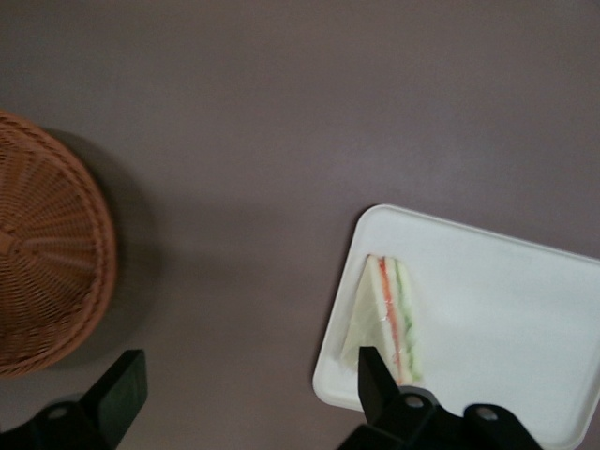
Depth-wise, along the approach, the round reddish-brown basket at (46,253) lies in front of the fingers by 261 mm.
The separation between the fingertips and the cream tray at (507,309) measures 408 mm.
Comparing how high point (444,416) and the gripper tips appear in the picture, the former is lower.
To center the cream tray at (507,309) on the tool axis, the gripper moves 276 mm to the right and 99 mm down.
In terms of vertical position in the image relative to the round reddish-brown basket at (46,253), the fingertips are further down.
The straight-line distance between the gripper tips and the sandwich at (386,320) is 323 mm.
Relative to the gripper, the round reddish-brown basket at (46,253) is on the left.
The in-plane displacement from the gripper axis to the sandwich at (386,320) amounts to 120 mm to the right and 109 mm down.
